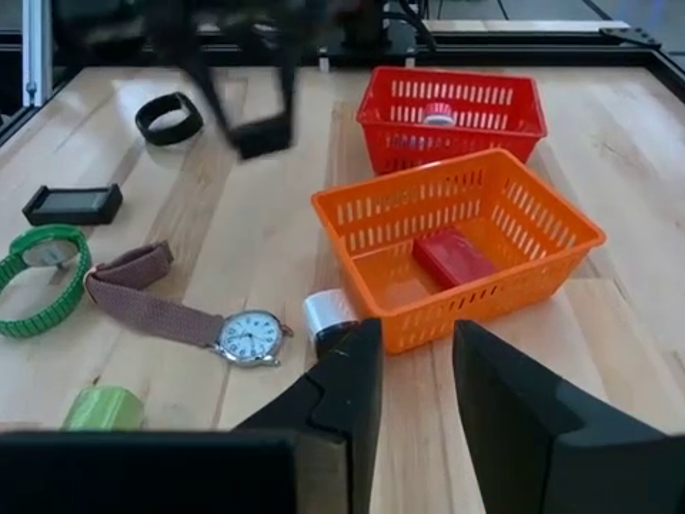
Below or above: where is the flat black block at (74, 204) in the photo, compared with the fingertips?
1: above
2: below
1: above
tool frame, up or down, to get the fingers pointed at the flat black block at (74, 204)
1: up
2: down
2: down
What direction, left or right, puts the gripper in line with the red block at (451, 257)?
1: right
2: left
1: right
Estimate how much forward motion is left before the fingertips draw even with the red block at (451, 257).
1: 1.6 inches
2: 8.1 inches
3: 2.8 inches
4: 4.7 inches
2: 8.1 inches
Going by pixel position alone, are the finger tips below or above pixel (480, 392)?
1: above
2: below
1: above
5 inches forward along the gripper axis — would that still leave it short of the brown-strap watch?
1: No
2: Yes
2: Yes
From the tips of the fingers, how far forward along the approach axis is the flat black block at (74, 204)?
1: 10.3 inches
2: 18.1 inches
1: 10.3 inches
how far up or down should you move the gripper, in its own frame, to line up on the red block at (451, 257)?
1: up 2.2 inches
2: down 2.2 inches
2: down 2.2 inches
